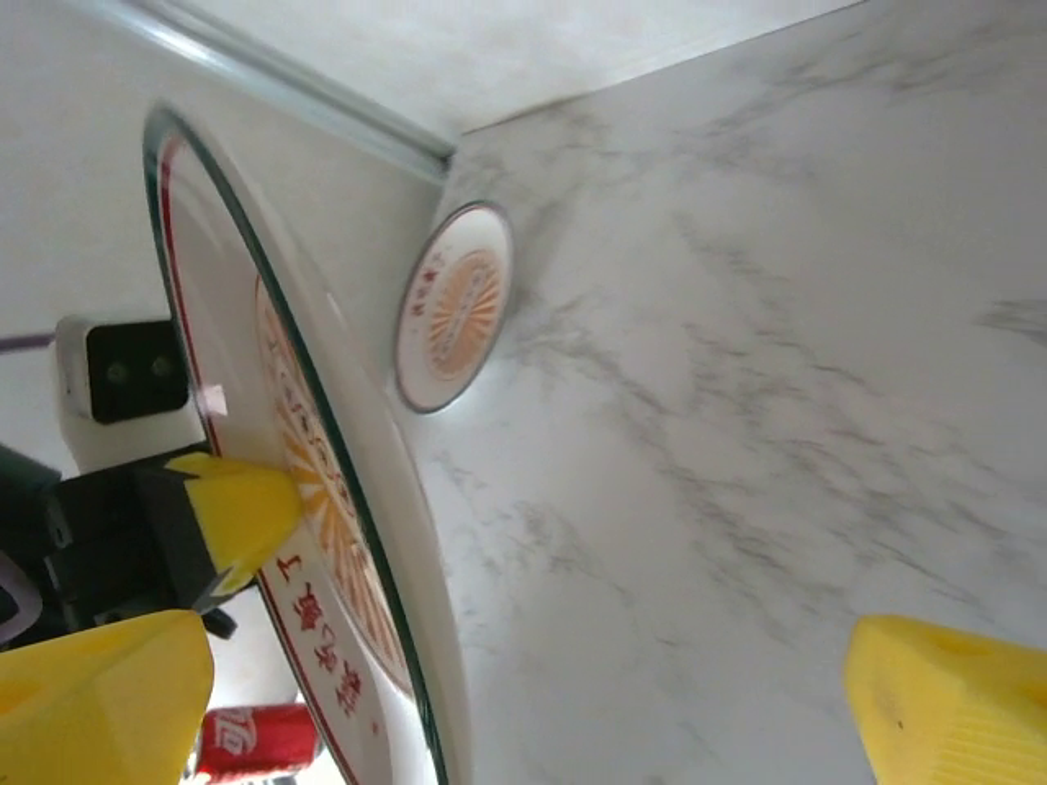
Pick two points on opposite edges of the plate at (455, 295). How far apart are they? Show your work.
Actual size: about 19.5 cm
Edge pixels: (418, 411), (488, 203)
Size in the image = sqrt((488 - 418)^2 + (411 - 203)^2) = 219 px
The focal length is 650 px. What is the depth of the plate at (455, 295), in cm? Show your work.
Distance = focal length * actual size / size in the image = 650 * 19.5 / 219 = 57.9 cm
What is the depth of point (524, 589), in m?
0.446
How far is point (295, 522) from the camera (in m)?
0.229
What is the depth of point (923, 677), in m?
0.077
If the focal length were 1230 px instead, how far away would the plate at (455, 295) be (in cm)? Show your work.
Distance = focal length * actual size / size in the image = 1230 * 19.5 / 219 = 109.5 cm
